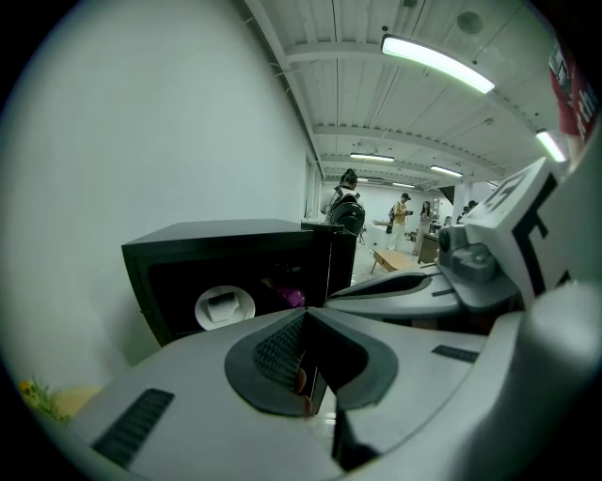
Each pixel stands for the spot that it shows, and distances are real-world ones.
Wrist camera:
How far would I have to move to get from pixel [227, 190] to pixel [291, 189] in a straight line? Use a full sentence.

The real-world distance between pixel [227, 190] and pixel [291, 189] is approximately 147 cm.

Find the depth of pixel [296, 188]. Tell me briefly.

Pixel [296, 188] lies at roughly 252 cm from the camera.

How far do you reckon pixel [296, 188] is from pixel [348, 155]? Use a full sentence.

The segment joining pixel [296, 188] and pixel [348, 155] has a length of 270 cm.

